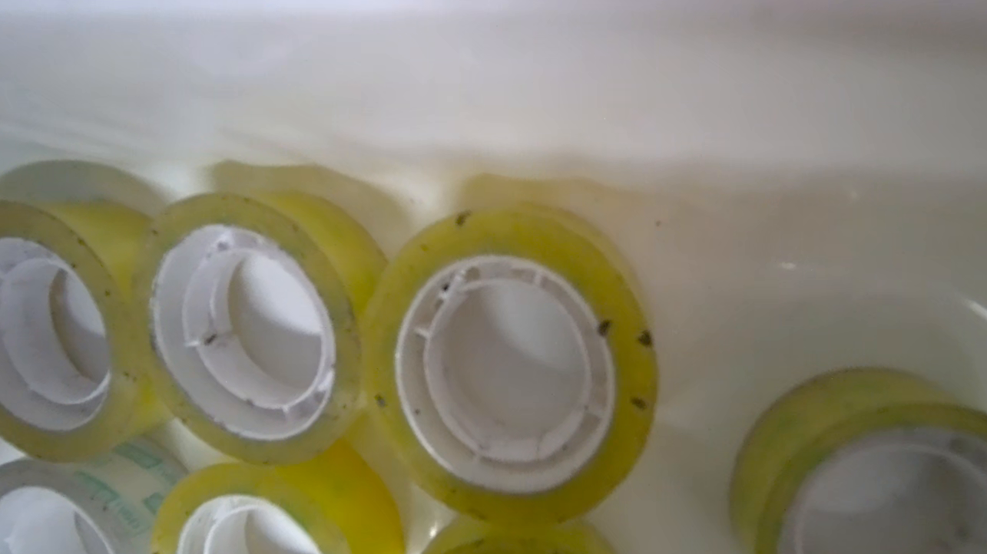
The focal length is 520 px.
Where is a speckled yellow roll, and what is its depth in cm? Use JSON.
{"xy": [55, 384], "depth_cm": 10.9}
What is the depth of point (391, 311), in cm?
8.4
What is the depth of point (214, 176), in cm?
10.2
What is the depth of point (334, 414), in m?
0.093
